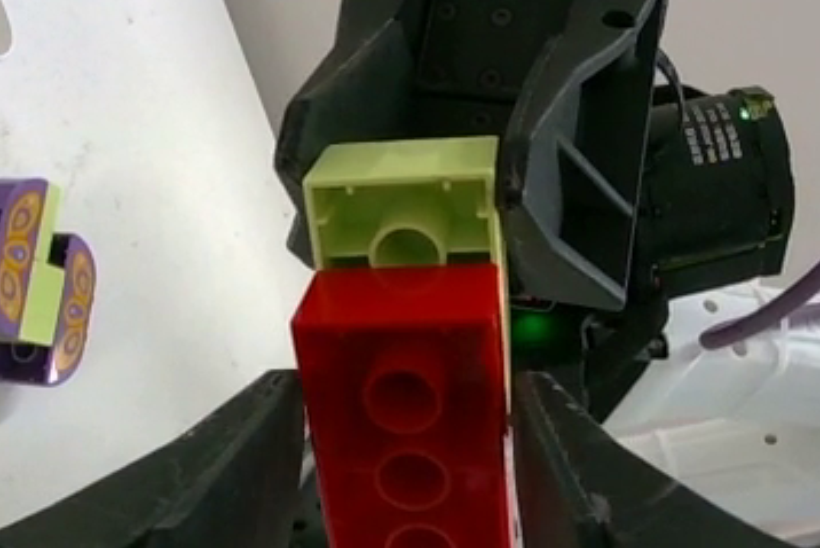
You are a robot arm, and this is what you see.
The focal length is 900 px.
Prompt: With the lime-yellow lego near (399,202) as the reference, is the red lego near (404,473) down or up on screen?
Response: Down

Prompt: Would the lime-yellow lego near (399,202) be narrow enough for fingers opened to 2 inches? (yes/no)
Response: Yes

